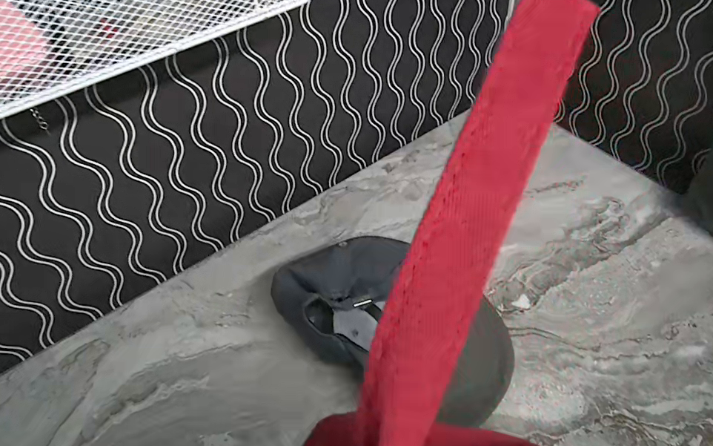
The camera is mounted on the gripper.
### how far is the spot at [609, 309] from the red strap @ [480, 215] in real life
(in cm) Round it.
Roughly 54 cm in a straight line.

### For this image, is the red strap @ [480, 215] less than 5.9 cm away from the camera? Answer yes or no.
no

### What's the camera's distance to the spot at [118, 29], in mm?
It's roughly 361 mm from the lens.

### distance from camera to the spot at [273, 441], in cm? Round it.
The camera is 49 cm from the spot at [273, 441].

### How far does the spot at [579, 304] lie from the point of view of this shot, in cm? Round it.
The depth is 56 cm.

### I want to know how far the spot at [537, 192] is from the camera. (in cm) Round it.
About 69 cm.

